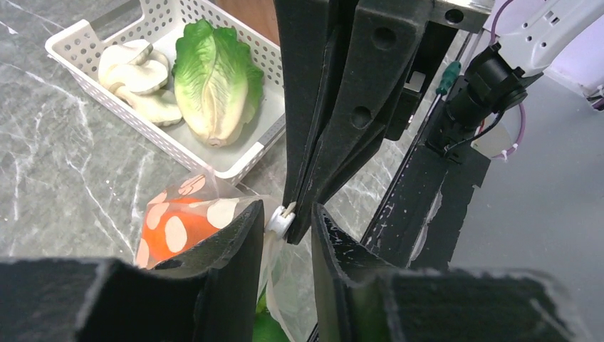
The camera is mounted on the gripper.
Operator: Camera distance of the white mushroom located at column 143, row 78 in centimetres? Format: JSON
Robot: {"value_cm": 39.9}
Operator: Work out how far the white basket located at column 76, row 46 is from the camera's viewpoint. [centimetres] Format: JSON
Robot: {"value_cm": 40.0}
Operator: I'd like the real length of the white mushroom located at column 143, row 78, please. [centimetres] Format: JSON
Robot: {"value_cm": 7.9}
